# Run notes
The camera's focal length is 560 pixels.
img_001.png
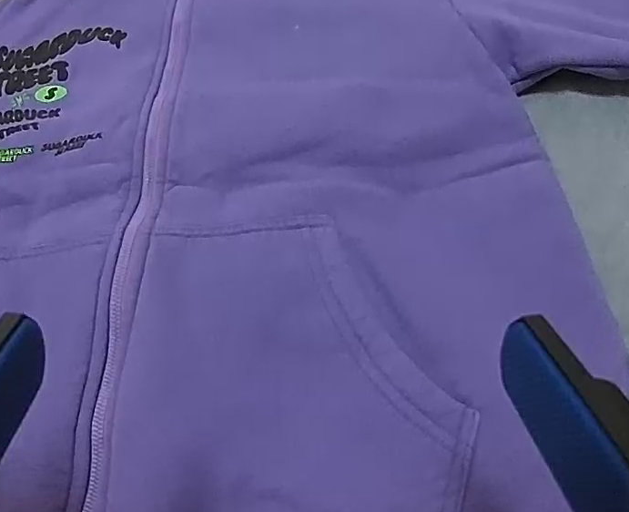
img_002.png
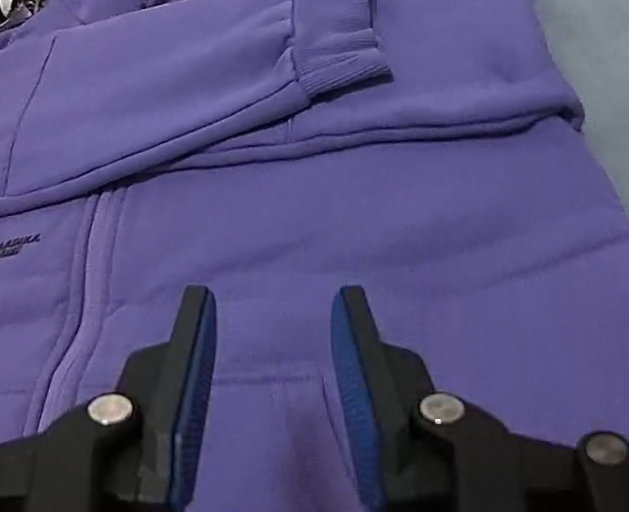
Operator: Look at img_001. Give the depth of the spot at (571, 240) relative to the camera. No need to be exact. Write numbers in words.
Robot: two hundred seventy-five millimetres
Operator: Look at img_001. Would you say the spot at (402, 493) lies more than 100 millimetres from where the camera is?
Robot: yes
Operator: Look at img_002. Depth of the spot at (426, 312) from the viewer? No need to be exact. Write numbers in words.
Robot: two hundred eleven millimetres
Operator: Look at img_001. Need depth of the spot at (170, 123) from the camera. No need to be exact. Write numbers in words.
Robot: three hundred sixty millimetres
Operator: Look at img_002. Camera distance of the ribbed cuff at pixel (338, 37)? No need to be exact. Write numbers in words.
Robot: two hundred eighty-nine millimetres
